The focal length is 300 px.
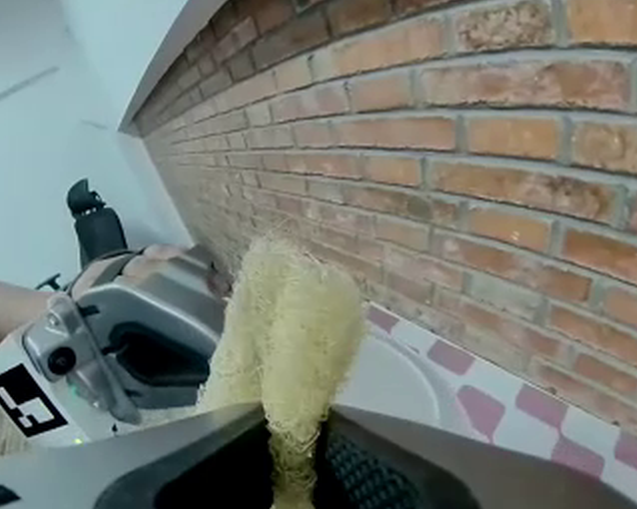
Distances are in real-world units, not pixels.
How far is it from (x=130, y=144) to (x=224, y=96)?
200.8 cm

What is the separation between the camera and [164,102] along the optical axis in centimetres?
118.1

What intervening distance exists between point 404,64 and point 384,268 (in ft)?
1.254

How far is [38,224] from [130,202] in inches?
31.88

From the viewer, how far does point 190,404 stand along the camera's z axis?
6.25 inches

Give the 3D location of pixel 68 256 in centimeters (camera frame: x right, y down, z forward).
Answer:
(-211.9, 1.6, 207.7)

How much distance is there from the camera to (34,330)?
0.136 m

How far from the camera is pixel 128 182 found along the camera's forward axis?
225.7 centimetres

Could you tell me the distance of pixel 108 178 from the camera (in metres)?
2.149

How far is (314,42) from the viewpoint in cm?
42.7

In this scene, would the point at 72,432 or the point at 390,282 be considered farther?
the point at 390,282

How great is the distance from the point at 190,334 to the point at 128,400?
0.091 metres

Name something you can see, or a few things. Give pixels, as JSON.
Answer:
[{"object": "yellow scrubber", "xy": [286, 320]}]

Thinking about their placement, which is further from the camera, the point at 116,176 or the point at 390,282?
the point at 116,176

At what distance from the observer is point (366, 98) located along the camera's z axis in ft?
1.387

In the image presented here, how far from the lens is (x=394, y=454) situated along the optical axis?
6.7 cm

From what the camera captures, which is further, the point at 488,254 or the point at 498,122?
the point at 488,254

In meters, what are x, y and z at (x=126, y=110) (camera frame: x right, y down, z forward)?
(-0.963, -0.741, 1.268)
